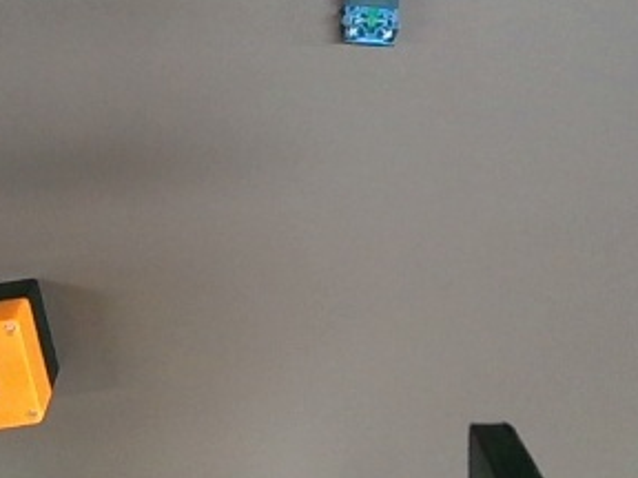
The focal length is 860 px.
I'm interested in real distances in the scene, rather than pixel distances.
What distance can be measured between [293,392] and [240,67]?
25.0 centimetres

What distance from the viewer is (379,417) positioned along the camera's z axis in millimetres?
675

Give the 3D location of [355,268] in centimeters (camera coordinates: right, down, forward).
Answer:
(2.5, 2.0, 62.5)

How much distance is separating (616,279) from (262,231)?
0.862 feet

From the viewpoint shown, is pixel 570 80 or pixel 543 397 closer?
pixel 570 80

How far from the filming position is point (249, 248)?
0.611 m

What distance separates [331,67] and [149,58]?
12.1cm

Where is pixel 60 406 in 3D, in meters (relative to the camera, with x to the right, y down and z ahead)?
(-0.192, 0.123, 0.647)

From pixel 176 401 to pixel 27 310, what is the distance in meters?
0.137

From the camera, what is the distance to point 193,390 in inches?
25.64

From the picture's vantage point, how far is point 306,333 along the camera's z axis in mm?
641

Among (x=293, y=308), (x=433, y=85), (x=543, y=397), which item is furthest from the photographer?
(x=543, y=397)

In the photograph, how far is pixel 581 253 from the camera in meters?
0.636

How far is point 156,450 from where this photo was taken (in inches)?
26.34

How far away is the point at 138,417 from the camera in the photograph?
656 millimetres

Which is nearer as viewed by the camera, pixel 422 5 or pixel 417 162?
pixel 422 5

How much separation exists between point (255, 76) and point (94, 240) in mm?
162

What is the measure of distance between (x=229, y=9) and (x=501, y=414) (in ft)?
1.216

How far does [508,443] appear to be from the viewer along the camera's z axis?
14.3 cm

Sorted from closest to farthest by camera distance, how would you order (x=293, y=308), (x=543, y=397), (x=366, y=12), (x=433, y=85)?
1. (x=366, y=12)
2. (x=433, y=85)
3. (x=293, y=308)
4. (x=543, y=397)

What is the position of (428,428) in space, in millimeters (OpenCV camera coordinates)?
(83, 142, 682)

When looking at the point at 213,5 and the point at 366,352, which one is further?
the point at 366,352

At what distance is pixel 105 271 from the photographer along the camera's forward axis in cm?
60.8
